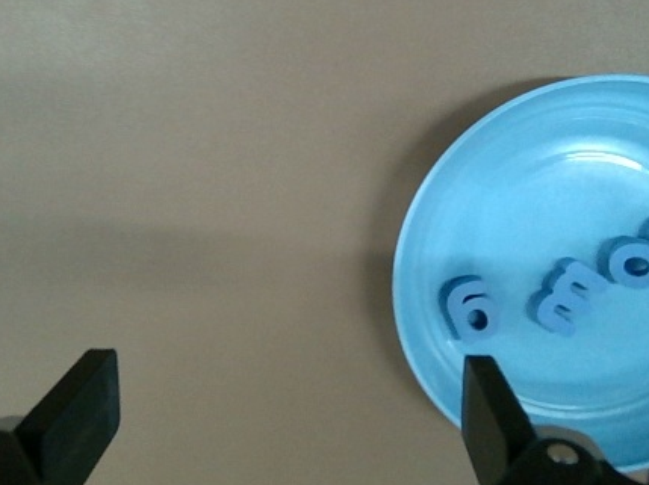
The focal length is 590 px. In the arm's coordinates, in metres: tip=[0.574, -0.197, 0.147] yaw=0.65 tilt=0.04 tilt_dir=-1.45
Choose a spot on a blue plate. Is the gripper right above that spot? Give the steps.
Blue plate: at (568, 168)
Where the gripper would land: (315, 244)
Error right in the image ≈ 0.127 m
Error up in the image ≈ 0.039 m
Image right, in the arm's axes = (cos(yaw), sin(yaw)) = (cos(0.65), sin(0.65)) = (0.796, 0.605)
Image up, in the arm's axes = (-sin(yaw), cos(yaw)) = (-0.605, 0.796)
Move = error right × image right + error up × image up = 0.127 × (0.796, 0.605) + 0.039 × (-0.605, 0.796) = (0.077, 0.108) m
Goal = tip + move = (0.574, -0.197) + (0.077, 0.108) = (0.651, -0.089) m
Length of the move = √(0.077² + 0.108²) = 0.133 m
Lined up (within 0.02 m)? 0.133 ≥ 0.02, so no
